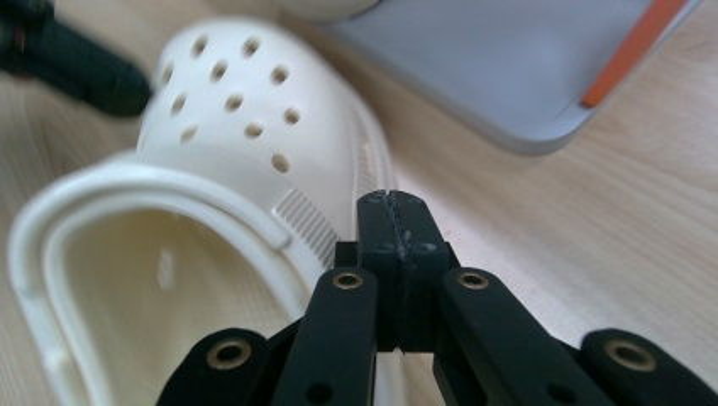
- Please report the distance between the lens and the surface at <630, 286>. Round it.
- Around 6in.
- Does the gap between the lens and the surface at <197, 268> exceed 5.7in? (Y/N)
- Y.
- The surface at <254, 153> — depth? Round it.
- Around 4in.
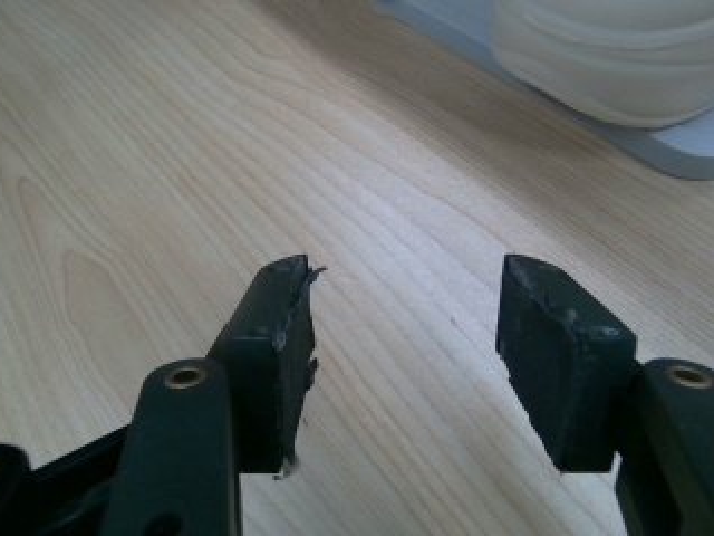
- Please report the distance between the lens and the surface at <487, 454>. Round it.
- Around 6in.
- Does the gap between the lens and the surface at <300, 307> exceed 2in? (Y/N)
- Y.
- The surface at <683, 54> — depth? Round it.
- Around 5in.
